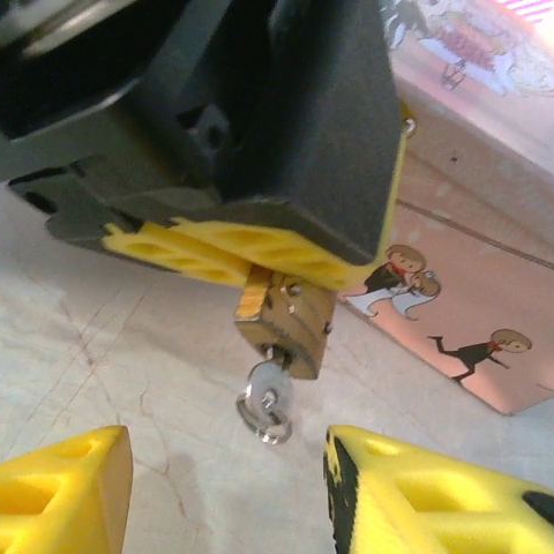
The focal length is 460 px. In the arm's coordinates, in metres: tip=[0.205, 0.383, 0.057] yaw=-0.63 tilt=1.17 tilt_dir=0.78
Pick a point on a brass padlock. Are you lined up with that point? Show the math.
Brass padlock: at (290, 324)
Where the gripper would land if it went straight down: (172, 500)
Gap right in the picture: about 0.010 m
Gap up in the picture: about 0.023 m
Picture right, in the arm's axes = (cos(yaw), sin(yaw)) = (cos(-0.63), sin(-0.63)) = (0.808, -0.589)
Picture up, in the arm's axes = (-sin(yaw), cos(yaw)) = (0.589, 0.808)
Move = gap right * picture right + gap up * picture up = 0.010 * (0.808, -0.589) + 0.023 * (0.589, 0.808) = (0.022, 0.013) m
Goal = tip + move = (0.205, 0.383) + (0.022, 0.013) = (0.227, 0.396) m
Distance to move = sqrt(0.022^2 + 0.013^2) = 0.026 m
Lined up (within 0.02 m)? 0.026 >= 0.02, so no
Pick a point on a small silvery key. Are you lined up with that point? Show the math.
Small silvery key: at (267, 398)
Where the gripper would land if it went straight down: (172, 500)
Gap right in the picture: about 0.010 m
Gap up in the picture: about 0.013 m
Picture right, in the arm's axes = (cos(yaw), sin(yaw)) = (cos(-0.63), sin(-0.63)) = (0.808, -0.589)
Picture up, in the arm's axes = (-sin(yaw), cos(yaw)) = (0.589, 0.808)
Move = gap right * picture right + gap up * picture up = 0.010 * (0.808, -0.589) + 0.013 * (0.589, 0.808) = (0.016, 0.005) m
Goal = tip + move = (0.205, 0.383) + (0.016, 0.005) = (0.221, 0.388) m
Distance to move = sqrt(0.016^2 + 0.005^2) = 0.017 m
Lined up (within 0.02 m)? 0.017 < 0.02, so yes
